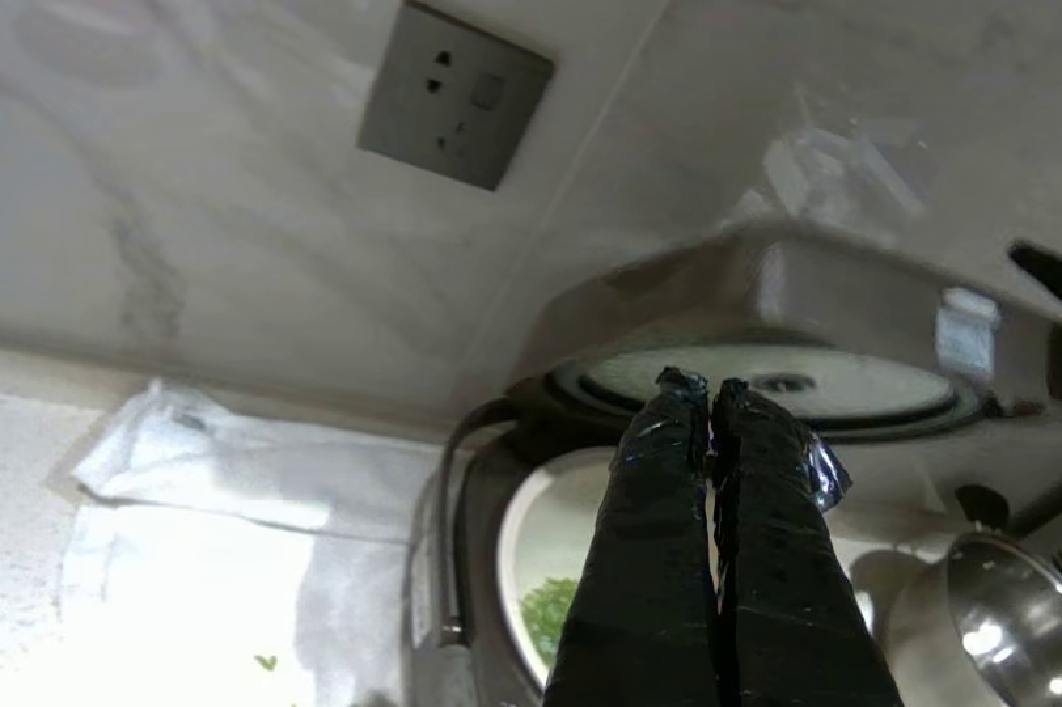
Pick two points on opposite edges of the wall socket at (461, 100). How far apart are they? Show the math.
Actual size ≈ 9.2 cm
Endpoints: (379, 71), (528, 124)
Size in the image = √((528 − 379)² + (124 − 71)²) = 158 px
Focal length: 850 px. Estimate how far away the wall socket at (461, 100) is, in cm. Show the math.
Distance = focal length × actual size / size in the image = 850 × 9.2 / 158 = 49.5 cm
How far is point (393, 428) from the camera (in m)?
0.710
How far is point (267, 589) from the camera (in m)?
0.590
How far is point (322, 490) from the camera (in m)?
0.652
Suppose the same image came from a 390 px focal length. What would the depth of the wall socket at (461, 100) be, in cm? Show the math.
Distance = focal length × actual size / size in the image = 390 × 9.2 / 158 = 22.7 cm
